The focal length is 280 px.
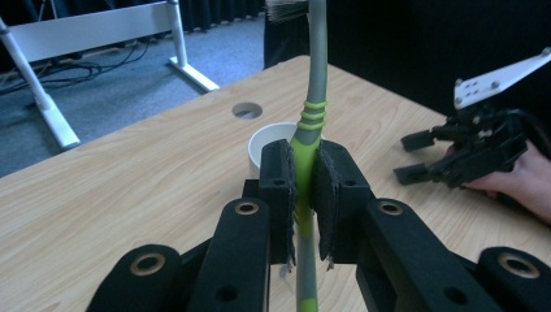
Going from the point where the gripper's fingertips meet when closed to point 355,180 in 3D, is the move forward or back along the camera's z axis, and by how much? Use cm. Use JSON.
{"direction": "back", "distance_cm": 3.4}

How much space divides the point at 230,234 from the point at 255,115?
0.411 m

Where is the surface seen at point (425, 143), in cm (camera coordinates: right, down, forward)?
(21.2, -1.8, 39.8)

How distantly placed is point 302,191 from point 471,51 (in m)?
1.243

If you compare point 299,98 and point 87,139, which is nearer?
point 299,98

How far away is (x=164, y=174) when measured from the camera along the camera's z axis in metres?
0.356

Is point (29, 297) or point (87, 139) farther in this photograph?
point (87, 139)

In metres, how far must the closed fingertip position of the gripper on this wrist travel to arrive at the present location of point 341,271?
0.203

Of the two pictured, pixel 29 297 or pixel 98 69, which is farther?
pixel 98 69

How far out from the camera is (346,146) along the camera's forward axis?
16.52 inches

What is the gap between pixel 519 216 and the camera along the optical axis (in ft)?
1.129

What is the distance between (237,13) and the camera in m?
2.395

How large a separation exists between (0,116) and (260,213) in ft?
6.134

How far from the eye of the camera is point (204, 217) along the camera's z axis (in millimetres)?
313

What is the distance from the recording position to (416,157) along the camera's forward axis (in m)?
0.411

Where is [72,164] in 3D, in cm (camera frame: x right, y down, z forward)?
(-26.1, 1.1, 35.9)

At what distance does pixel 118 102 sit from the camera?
59.84 inches

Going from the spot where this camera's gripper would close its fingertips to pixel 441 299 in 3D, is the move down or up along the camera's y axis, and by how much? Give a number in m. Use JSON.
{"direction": "down", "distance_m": 0.016}

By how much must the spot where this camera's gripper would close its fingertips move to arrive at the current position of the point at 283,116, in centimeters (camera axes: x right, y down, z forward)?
(0.4, -7.3, 34.9)

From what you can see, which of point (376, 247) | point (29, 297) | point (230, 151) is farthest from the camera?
point (230, 151)

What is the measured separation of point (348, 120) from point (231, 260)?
44.0 centimetres

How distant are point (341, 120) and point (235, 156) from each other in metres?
0.191

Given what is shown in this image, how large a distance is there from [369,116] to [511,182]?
0.222 metres

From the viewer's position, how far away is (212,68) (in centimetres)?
182.6

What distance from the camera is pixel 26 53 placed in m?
1.274

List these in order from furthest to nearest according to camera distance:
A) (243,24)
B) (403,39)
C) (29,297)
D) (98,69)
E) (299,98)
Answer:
(243,24), (98,69), (403,39), (299,98), (29,297)

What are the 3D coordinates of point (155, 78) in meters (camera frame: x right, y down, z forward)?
(-0.732, -0.472, 1.712)
